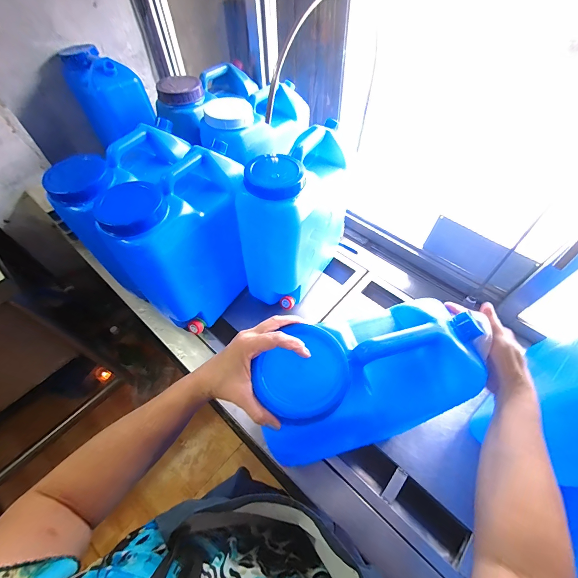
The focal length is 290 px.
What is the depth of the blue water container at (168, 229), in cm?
72.9
